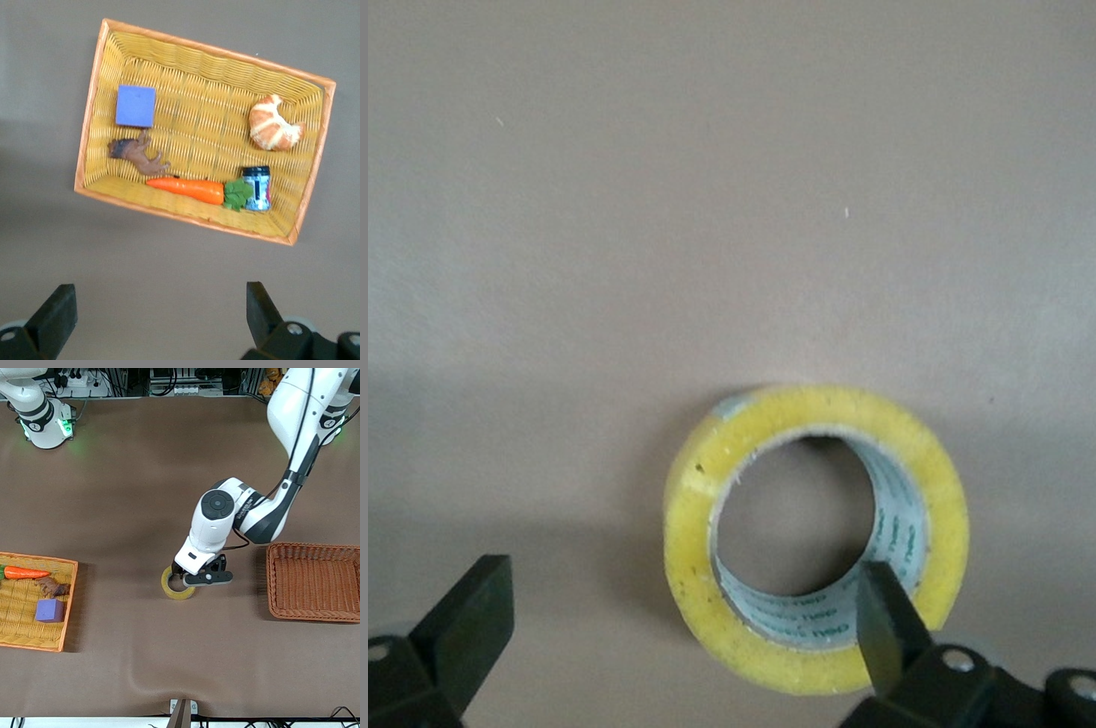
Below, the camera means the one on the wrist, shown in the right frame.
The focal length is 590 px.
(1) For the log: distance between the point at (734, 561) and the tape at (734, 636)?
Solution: About 4.7 centimeters.
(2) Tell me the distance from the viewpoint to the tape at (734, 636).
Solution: About 20.2 centimeters.
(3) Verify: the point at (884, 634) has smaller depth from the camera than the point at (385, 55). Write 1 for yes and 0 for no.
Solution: 1
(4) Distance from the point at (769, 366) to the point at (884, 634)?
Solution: About 14.0 centimeters.
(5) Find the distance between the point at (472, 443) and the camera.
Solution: About 23.6 centimeters.
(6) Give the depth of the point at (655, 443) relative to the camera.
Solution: About 24.5 centimeters.
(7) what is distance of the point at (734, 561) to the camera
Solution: About 24.8 centimeters.
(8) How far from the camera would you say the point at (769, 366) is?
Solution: About 25.2 centimeters.
